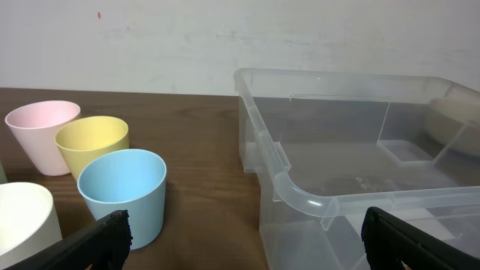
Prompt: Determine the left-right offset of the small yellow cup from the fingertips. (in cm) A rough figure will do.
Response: left: 19 centimetres

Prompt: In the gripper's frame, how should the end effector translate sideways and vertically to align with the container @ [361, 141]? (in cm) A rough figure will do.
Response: right: 23 centimetres, down: 14 centimetres

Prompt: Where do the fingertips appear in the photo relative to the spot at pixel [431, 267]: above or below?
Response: above

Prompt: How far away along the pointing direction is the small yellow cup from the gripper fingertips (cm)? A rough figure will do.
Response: roughly 21 centimetres

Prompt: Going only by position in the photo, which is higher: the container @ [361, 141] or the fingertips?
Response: the container @ [361, 141]

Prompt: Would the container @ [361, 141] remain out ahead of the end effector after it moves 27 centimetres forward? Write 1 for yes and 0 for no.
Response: 1

